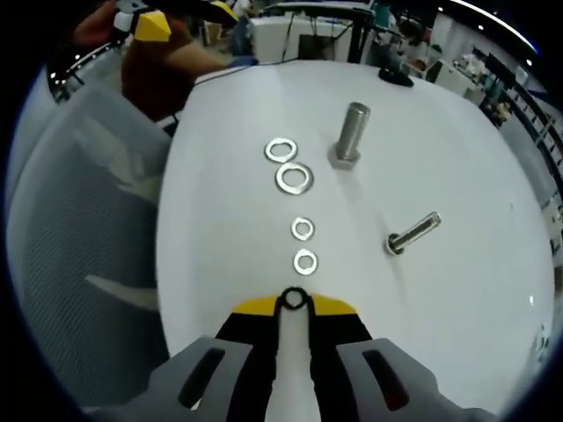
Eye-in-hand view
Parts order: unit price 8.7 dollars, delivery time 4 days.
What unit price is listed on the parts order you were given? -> The listed unit price is 8.7 dollars.
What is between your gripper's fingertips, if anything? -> A small dark ring
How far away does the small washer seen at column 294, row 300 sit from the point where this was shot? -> 12.5cm
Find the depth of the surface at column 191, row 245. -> 14.4cm
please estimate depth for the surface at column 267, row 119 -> 21.7cm
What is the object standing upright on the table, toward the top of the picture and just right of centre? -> A silver hex bolt
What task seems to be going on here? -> Small metal hardware on a white table is being picked up or sorted with a gripper.
